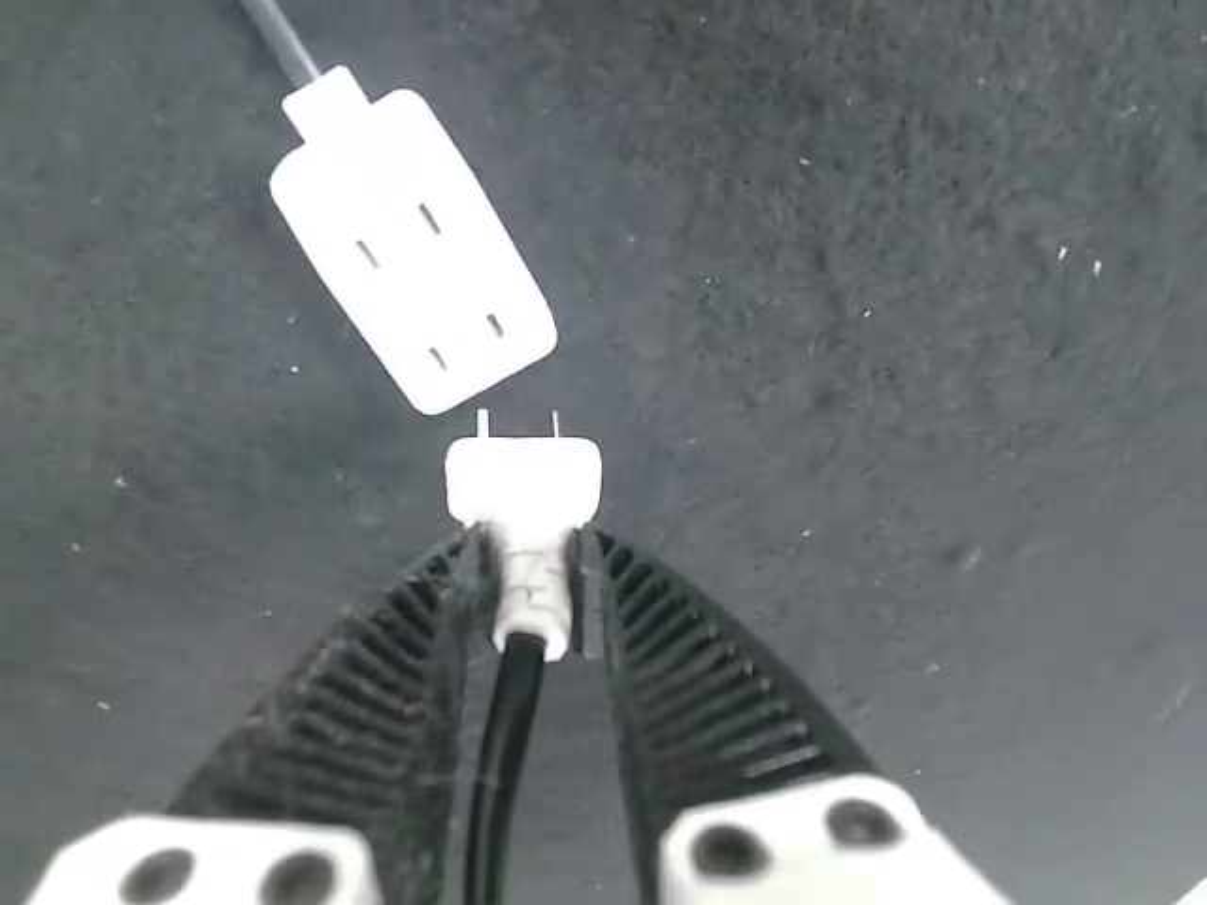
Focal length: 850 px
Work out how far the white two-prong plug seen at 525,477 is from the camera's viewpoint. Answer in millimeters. 138 mm
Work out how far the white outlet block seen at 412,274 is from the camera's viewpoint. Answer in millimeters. 145 mm
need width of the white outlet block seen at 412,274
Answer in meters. 0.031 m
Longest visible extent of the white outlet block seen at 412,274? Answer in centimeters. 5.8 cm
